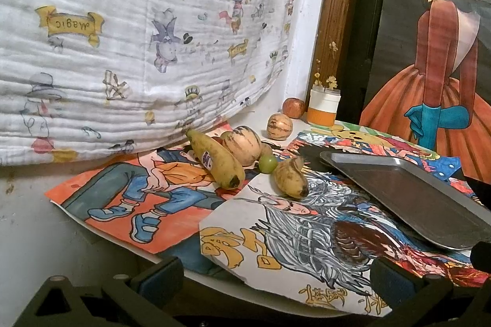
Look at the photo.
measured distance the striped round melon at (242, 149) to the printed cloth at (115, 25) - 214mm
range the spotted banana at (289, 178) to the green grape at (268, 163) - 58mm
the spotted banana at (289, 178) aperture needed - 35mm
closer one (the printed cloth at (115, 25), the yellow banana at (217, 161)) - the printed cloth
